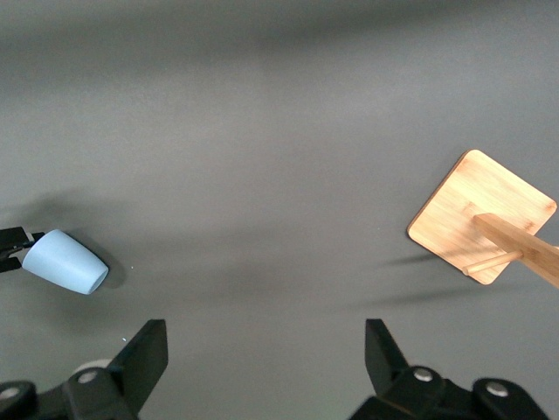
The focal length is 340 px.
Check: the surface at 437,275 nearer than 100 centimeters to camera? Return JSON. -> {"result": true}
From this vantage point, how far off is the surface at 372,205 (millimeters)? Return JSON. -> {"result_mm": 534}
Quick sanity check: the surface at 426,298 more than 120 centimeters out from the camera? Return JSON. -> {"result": false}
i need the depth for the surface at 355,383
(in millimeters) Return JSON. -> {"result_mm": 611}
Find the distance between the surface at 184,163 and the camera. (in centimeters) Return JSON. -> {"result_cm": 54.9}
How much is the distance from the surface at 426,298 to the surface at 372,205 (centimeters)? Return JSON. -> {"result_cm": 18.6}
